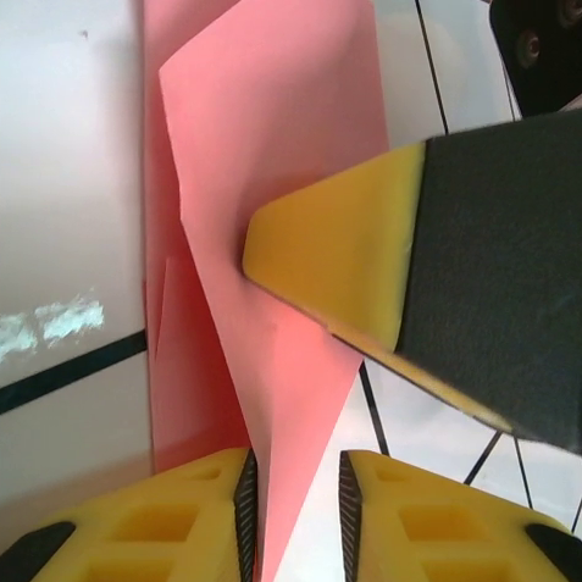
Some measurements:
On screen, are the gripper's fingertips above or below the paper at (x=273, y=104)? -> Below.
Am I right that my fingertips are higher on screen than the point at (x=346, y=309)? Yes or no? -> No.
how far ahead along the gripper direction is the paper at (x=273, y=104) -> About 64 mm.
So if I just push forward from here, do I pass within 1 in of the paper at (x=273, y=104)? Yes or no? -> No.
